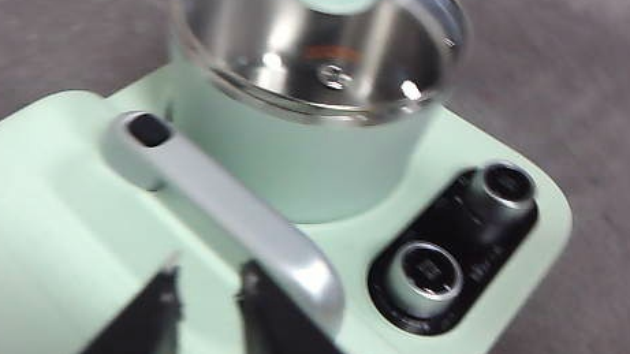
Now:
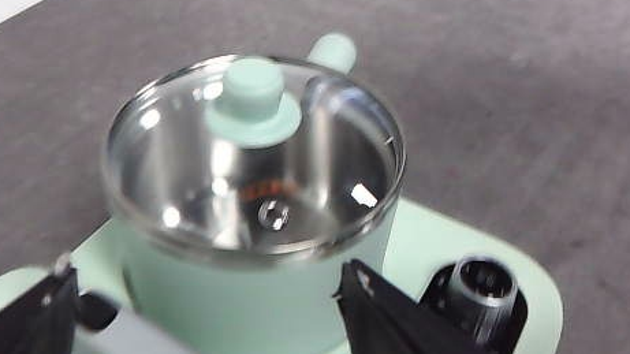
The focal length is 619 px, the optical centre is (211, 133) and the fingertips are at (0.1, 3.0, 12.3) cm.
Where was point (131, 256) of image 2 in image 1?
[179, 101]
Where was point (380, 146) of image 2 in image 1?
[439, 45]
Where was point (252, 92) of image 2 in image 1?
out of view
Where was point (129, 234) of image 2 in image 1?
[186, 74]
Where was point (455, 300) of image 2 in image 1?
[474, 198]
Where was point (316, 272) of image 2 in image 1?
[356, 137]
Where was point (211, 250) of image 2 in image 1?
[266, 95]
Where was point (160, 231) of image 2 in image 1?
[221, 71]
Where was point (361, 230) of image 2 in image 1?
[410, 109]
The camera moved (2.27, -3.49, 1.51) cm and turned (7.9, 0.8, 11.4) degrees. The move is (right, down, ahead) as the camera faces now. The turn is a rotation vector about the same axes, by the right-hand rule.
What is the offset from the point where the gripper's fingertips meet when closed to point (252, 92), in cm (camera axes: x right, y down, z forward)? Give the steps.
Match in image 1: out of view, so can't triangulate
Depth ≈ 30.3 cm
Right of the camera = (x - centre x) * depth / focal length = (252 - 211) * 30.3 / 619 = 2.0 cm
Down from the camera = (y - centre y) * depth / focal length = (92 - 133) * 30.3 / 619 = -2.0 cm
Offset = (right, down, depth) - fingertips = (2.0, -2.0, 30.3) - (0.1, 3.0, 12.3) = (1.9, -5.0, 18.0) cm
Is that point where the fingertips would close? no
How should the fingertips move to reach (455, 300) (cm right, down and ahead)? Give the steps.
Match in image 1: (474, 198)
Lens distortion: small
Corrected for the turn = (474, 198) rotated by (-7.9, -0.8, -11.4) degrees = (485, 231)
Disparity in y = 231 - 300 = -69 px
Pixels from centre = 231 - 133 = 98 px
Depth = (focal length * move down - pixels from centre * move ahead) / disparity = (619 * (-3.49) - 98 * 1.51) / (-69) = (-2160.31 - 147.98) / (-69) = -2308.29 / (-69) = 33.5 cm
Right of the camera = (x - centre x) * depth / focal length = (455 - 211) * 33.5 / 619 = 13.2 cm
Down from the camera = (y - centre y) * depth / focal length = (300 - 133) * 33.5 / 619 = 9.0 cm
Offset = (right, down, depth) - fingertips = (13.2, 9.0, 33.5) - (0.1, 3.0, 12.3) = (13.1, 6.0, 21.2) cm
Is that point where the fingertips would close? no
